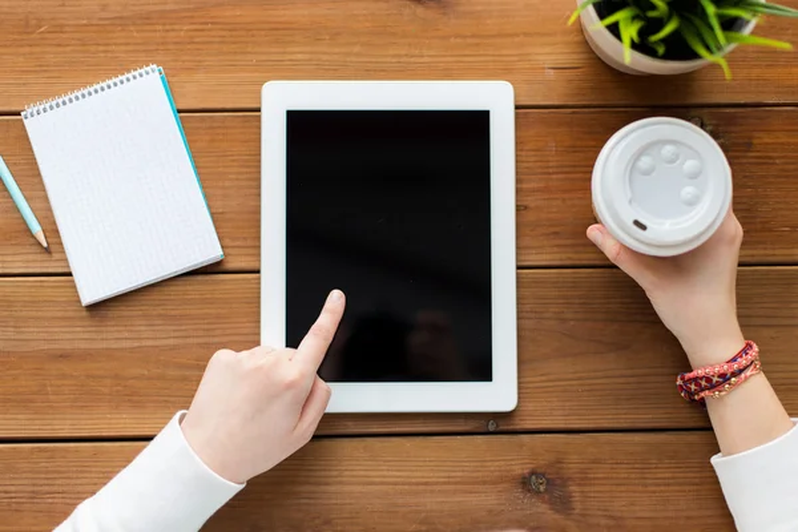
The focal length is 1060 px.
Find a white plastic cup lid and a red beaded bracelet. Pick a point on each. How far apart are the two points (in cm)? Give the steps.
White plastic cup lid: pixel (661, 186), depth ≈ 69.0 cm
Red beaded bracelet: pixel (720, 375), depth ≈ 72.6 cm
Offset in the image plane ≈ 13.6 cm
Depth offset = 72.6 − 69.0 = 3.6 cm
Straight-line distance = √(offset in the image plane² + depth offset²) = √(13.6² + 3.6²) = 14.1 cm
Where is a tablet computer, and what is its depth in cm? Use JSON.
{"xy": [394, 238], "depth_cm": 75.2}
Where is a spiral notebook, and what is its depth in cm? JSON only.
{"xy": [121, 185], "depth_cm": 76.1}
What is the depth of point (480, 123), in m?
0.761
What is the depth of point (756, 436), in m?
0.722
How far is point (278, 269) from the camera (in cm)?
75.5
